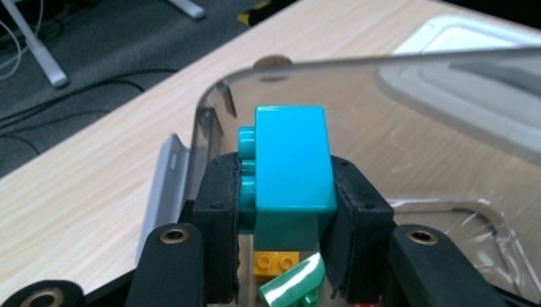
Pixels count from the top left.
distance camera to the turquoise plastic building brick located at (x=291, y=166) (cm):
9.3
depth at the surface at (x=499, y=102) (cm):
22.3
which nearer the surface at (x=203, y=208) or the surface at (x=499, y=282):
surface at (x=203, y=208)
point-to-point distance the surface at (x=499, y=102)–the surface at (x=203, y=208) (cm):
22.0
the surface at (x=152, y=242) depth (from camera) (cm):
6.6
true distance the surface at (x=114, y=298) to the turquoise plastic building brick located at (x=291, y=166) (cm):
5.2
lens-to-surface at (x=114, y=298) distance (cm):
6.3
